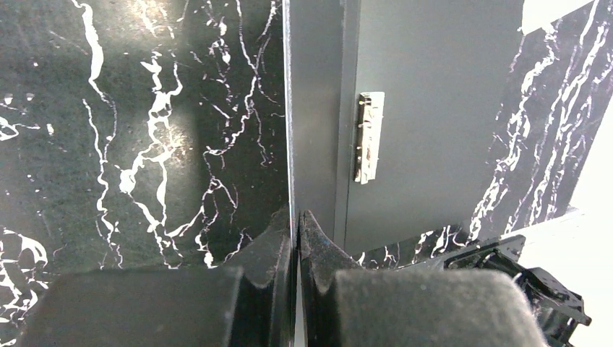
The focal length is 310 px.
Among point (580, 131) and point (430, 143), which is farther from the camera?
point (580, 131)

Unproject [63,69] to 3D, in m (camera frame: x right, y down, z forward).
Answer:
(-0.164, -0.074, 0.214)

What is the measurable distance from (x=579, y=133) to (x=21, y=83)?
74.6 cm

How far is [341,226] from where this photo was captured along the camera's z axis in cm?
37.5

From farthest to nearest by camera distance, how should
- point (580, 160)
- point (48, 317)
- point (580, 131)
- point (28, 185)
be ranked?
point (580, 160), point (580, 131), point (28, 185), point (48, 317)

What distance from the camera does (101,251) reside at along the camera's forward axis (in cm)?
26.9

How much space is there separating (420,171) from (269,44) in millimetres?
246

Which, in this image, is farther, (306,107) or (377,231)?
(377,231)

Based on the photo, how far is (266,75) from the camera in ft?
0.897

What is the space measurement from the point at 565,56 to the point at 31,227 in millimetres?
655

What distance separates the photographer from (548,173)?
53.8 cm

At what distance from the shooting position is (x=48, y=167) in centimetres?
23.0

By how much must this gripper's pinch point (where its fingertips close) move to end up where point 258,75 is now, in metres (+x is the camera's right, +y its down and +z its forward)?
(-0.034, -0.105, 0.121)

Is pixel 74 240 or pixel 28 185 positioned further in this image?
pixel 74 240

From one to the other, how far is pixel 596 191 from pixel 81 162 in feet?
2.807

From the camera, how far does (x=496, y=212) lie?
20.22 inches

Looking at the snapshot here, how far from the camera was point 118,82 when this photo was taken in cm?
23.0

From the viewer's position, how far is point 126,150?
0.816ft

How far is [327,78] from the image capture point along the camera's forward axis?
293 millimetres

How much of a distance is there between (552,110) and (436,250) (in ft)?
0.919

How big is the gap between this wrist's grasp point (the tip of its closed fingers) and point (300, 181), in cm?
17.5

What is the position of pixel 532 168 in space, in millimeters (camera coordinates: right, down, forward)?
(382, -13, 510)

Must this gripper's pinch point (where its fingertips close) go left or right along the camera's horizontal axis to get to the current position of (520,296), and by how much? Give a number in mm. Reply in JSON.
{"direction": "right", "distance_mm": 25}

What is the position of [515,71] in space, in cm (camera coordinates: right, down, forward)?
(28.3, -13.9, 40.8)

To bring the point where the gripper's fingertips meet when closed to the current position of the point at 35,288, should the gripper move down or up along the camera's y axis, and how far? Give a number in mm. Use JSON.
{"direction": "down", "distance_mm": 76}

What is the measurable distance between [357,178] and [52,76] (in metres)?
0.283

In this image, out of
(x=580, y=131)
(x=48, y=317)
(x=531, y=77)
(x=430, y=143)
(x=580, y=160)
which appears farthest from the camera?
(x=580, y=160)
